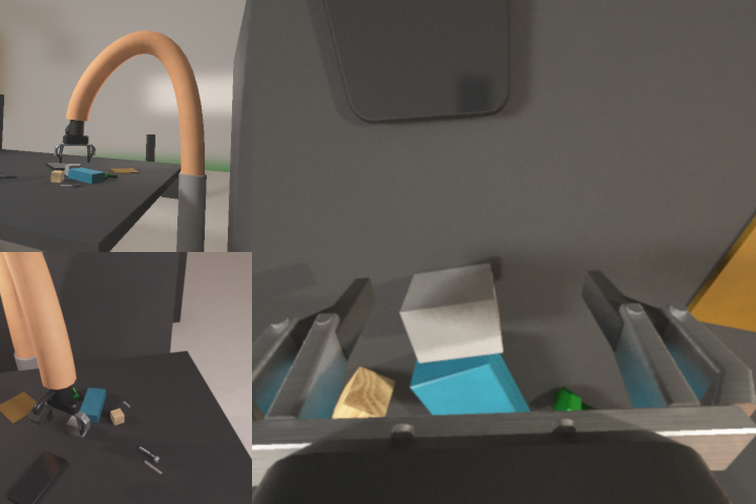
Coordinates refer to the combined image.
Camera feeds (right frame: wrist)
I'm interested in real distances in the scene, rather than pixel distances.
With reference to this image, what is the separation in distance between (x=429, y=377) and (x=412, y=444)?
11.9 centimetres

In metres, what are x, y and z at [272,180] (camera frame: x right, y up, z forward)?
(-0.116, 0.036, 0.121)

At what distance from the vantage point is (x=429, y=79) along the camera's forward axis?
0.343 feet

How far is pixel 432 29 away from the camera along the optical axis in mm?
98

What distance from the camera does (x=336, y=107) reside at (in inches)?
4.37

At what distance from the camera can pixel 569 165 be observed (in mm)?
135

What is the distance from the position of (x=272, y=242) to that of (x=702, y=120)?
226mm

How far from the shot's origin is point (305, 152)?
11.7 cm

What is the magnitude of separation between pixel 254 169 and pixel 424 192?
3.24 inches

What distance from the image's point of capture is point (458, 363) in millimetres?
161

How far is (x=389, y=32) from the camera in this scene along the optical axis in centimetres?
9.6

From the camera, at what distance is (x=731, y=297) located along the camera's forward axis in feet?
0.593

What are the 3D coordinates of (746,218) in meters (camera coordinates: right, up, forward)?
(0.129, 0.018, 0.160)
